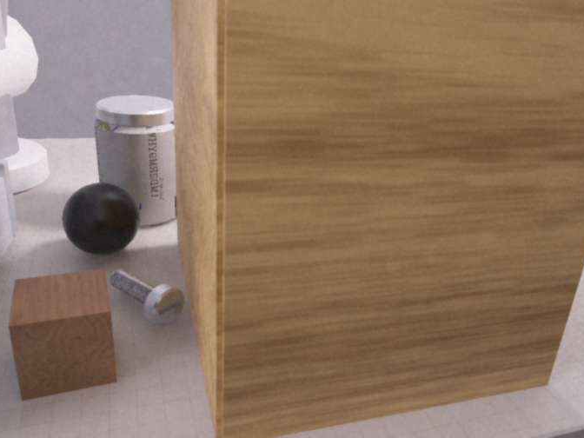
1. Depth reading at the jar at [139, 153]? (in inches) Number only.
21.5
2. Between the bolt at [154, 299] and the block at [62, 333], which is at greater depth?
bolt
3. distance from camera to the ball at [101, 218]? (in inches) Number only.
19.3
